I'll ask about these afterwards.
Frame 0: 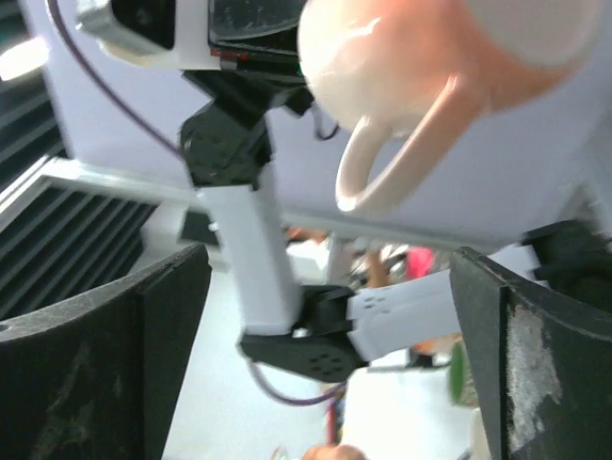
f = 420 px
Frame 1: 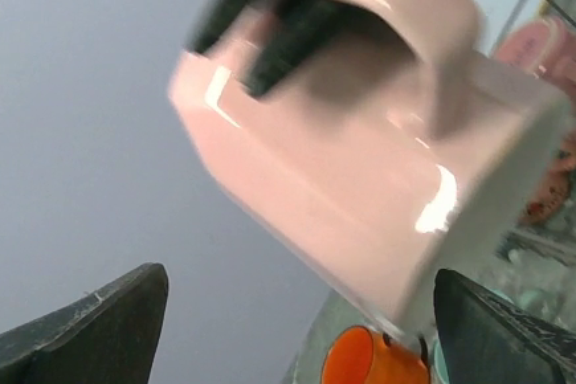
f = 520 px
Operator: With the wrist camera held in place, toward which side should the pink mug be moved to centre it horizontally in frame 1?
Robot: Left.
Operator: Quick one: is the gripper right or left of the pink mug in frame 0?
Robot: Left.
